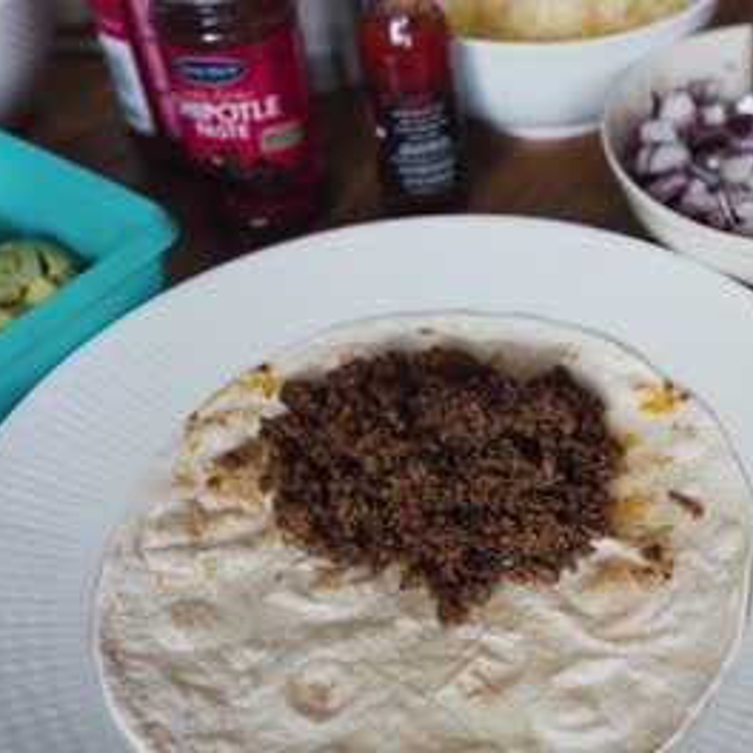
**Question:** For this image, determine the depth of the ground beef @ (443, 472). Answer in m. Just the number.
**Answer:** 0.510

**Question:** Guess how far the point at (725, 623) is from the lens. Answer in m. Just the number.
**Answer:** 0.473

**Question:** How far away from the viewer does the point at (295, 591) sit? Answer in m. Just the number.
**Answer:** 0.488

**Question:** Camera distance of the point at (280, 514)? Answer in m. Just the number.
**Answer:** 0.502

**Question:** How far is the point at (683, 292) from me, looking through this camera? Answer in m. Just the number.
**Answer:** 0.558

